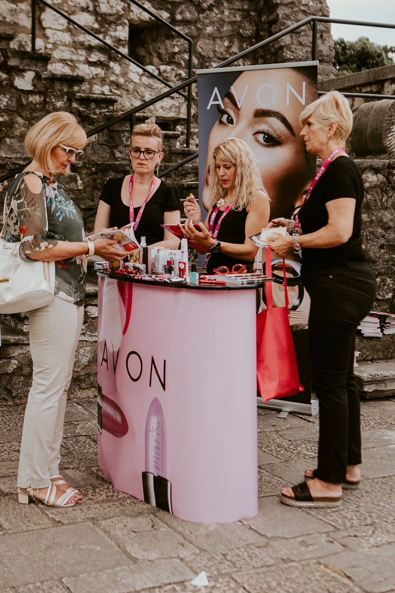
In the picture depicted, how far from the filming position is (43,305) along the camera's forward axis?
8.92 feet

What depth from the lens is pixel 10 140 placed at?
537cm

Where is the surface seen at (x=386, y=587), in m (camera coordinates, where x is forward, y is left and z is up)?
(2.20, -0.62, -0.96)

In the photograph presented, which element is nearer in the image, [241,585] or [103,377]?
[241,585]

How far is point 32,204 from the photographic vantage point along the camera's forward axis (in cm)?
269

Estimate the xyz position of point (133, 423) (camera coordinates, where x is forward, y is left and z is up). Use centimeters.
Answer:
(290, 28, -55)

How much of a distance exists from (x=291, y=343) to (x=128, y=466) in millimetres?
907

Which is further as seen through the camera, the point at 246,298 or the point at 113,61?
the point at 113,61

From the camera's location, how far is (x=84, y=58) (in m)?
7.66

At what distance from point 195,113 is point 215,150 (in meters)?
5.25

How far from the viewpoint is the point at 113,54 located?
308 inches

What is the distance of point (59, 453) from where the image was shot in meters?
3.13

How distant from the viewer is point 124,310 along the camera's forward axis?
2.94 meters

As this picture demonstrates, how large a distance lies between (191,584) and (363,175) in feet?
12.0

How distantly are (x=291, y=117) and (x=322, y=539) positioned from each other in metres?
2.57

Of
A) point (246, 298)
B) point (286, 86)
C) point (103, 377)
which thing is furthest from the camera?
point (286, 86)

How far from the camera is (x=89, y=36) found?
7.71 meters

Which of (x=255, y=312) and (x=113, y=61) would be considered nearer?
(x=255, y=312)

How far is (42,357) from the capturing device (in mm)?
2791

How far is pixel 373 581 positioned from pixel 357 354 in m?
2.71

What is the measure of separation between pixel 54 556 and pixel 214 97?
3017 mm

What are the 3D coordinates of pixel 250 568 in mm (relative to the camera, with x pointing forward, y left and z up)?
(2332, -185, -947)

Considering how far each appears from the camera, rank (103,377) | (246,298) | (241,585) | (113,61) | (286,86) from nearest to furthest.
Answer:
1. (241,585)
2. (246,298)
3. (103,377)
4. (286,86)
5. (113,61)
